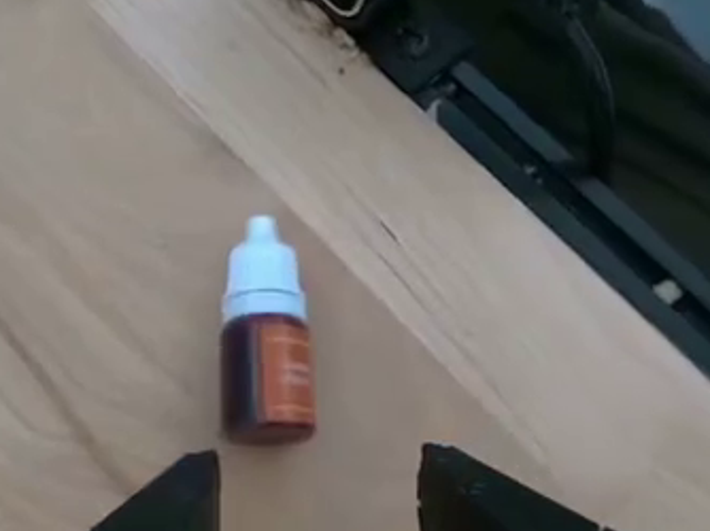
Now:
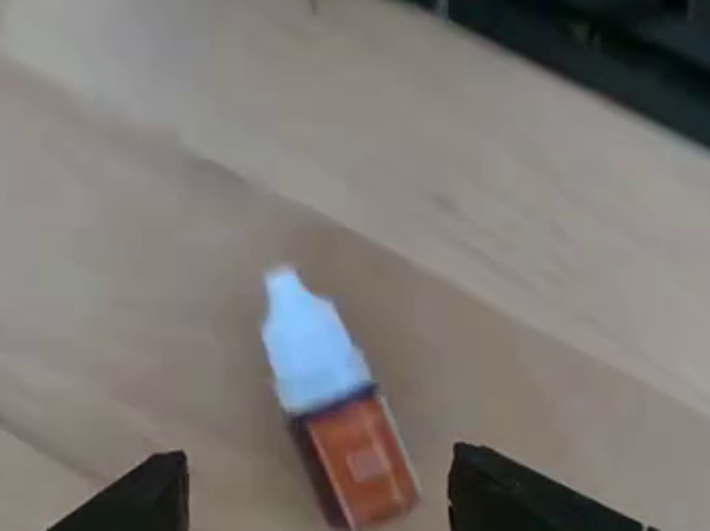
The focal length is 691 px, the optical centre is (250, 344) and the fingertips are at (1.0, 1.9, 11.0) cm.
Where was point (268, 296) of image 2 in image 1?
[246, 228]
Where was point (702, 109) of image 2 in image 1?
[605, 250]
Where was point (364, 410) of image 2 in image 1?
[299, 335]
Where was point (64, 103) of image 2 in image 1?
[125, 59]
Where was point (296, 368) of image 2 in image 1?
[250, 284]
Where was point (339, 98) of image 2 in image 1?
[336, 136]
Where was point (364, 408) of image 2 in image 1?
[299, 334]
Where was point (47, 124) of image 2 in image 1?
[105, 67]
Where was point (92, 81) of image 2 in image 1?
[153, 53]
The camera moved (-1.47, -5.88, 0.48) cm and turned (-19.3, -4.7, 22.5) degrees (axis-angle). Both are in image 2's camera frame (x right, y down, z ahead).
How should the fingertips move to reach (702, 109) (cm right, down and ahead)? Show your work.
Match in image 1: (605, 250)
Lens distortion: small
With the camera's turn undone = (605, 250) rotated by (19.3, 4.7, -22.5) degrees = (613, -192)
Disparity in y = -192 - 109 = -301 px
Pixels from centre = -192 - 344 = -536 px
Depth = (focal length * move down - pixels from centre * move ahead) / disparity = (691 * (-5.88) - (-536) * 0.48) / (-301) = (-4063.08 - (-257.28)) / (-301) = -3805.8 / (-301) = 12.6 cm
Right of the camera ≈ 8.4 cm
Down from the camera ≈ -4.4 cm
From the fingertips = (right, down, depth) - fingertips = (8.4, -4.4, 12.6) - (1.0, 1.9, 11.0) = (7.4, -6.3, 1.6) cm
Between the fingers? no
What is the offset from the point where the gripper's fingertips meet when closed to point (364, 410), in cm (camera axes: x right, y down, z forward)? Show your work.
Match in image 1: (299, 335)
Lens distortion: small
With the camera's turn undone = (299, 335) rotated by (19.3, 4.7, -22.5) degrees = (305, 65)
Disparity in y = 65 - 410 = -345 px
Pixels from centre = 65 - 344 = -279 px
Depth = (focal length * move down - pixels from centre * move ahead) / disparity = (691 * (-5.88) - (-279) * 0.48) / (-345) = (-4063.08 - (-133.92)) / (-345) = -3929.16 / (-345) = 11.4 cm
Right of the camera = (x - centre x) * depth / focal length = (364 - 250) * 11.4 / 691 = 1.9 cm
Down from the camera = (y - centre y) * depth / focal length = (410 - 344) * 11.4 / 691 = 1.1 cm
From the fingertips = (right, down, depth) - fingertips = (1.9, 1.1, 11.4) - (1.0, 1.9, 11.0) = (0.9, -0.8, 0.4) cm
Between the fingers? maybe
